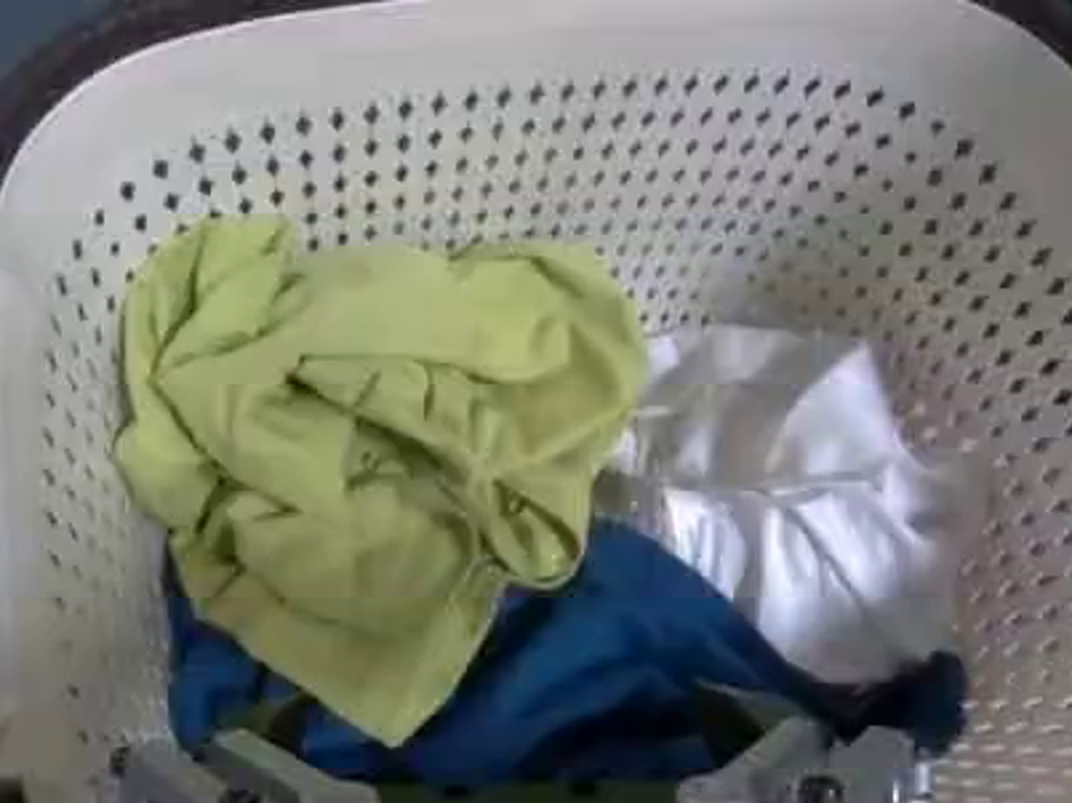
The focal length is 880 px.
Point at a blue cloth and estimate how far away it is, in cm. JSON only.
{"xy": [569, 708], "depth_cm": 32.8}
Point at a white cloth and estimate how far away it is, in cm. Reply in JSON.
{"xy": [766, 476], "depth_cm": 35.1}
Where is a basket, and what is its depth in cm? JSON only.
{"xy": [836, 164], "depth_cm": 35.1}
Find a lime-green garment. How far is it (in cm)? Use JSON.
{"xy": [388, 390], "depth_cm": 30.7}
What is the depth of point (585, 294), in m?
0.368
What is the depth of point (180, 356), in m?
0.297
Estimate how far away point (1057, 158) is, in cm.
29.9
